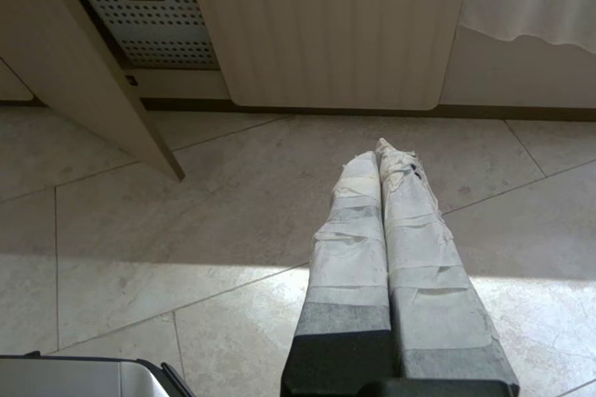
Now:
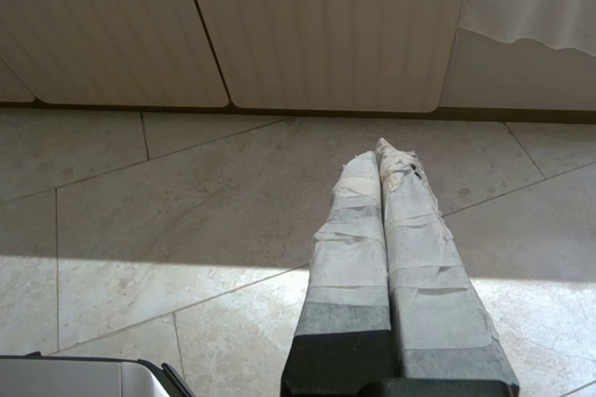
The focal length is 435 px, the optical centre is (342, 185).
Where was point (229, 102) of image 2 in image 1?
[229, 100]
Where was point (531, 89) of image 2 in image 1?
[531, 87]
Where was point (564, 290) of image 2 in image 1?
[564, 288]
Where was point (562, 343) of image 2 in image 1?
[563, 341]
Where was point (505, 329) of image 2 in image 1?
[506, 328]
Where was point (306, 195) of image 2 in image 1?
[305, 193]
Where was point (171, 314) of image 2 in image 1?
[171, 313]
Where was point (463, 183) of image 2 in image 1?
[463, 181]
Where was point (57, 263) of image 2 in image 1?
[57, 262]
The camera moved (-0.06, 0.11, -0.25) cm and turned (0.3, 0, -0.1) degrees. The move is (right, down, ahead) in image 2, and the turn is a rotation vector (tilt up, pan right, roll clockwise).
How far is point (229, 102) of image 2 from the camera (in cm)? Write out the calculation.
In image 1: (229, 100)
Lens distortion: small
With the camera's turn undone = (229, 100) rotated by (-0.3, 0, 0.1) degrees = (229, 102)
Parallax in x = 229 - 229 = 0 px, too small to triangulate
Estimated depth: about 90.9 cm
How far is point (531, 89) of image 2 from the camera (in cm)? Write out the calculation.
In image 1: (531, 87)
Lens distortion: small
With the camera's turn undone = (531, 87) rotated by (-0.3, 0, 0.1) degrees = (531, 90)
Parallax in y = 90 - 89 = 1 px, too small to triangulate
Estimated depth: about 82.8 cm
